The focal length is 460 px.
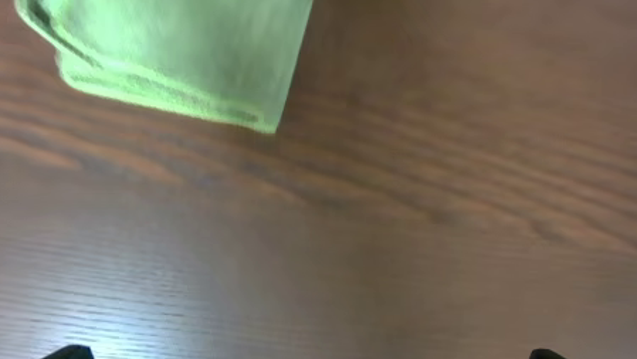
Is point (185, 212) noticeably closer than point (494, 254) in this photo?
Yes

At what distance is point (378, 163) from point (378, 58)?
68 millimetres

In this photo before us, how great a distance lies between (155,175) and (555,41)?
0.953 ft

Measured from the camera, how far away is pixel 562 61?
0.34 metres

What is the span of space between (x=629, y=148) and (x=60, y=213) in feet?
1.30

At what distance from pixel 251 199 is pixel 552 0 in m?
0.26

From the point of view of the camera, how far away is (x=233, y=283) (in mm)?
279

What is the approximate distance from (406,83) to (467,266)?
0.13 metres

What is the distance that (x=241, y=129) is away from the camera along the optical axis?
0.28m

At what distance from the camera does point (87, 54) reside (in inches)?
8.94

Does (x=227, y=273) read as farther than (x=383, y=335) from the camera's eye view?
No

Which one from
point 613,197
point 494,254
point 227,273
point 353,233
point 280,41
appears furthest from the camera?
point 613,197

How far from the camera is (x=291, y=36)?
26.3 cm

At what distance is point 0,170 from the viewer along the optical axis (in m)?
0.25

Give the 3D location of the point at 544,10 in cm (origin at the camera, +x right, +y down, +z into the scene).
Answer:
(16.0, -11.9, 33.7)

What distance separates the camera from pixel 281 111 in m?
0.27

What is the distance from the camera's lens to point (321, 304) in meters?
0.29

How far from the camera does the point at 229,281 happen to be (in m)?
0.28

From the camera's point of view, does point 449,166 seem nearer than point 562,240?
Yes

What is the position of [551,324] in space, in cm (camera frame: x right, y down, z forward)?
(17.0, 10.6, 33.4)

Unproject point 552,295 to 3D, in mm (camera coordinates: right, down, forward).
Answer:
(171, 85, 335)

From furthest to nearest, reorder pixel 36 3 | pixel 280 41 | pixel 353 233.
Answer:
pixel 353 233 → pixel 280 41 → pixel 36 3

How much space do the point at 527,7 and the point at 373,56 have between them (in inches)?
4.77
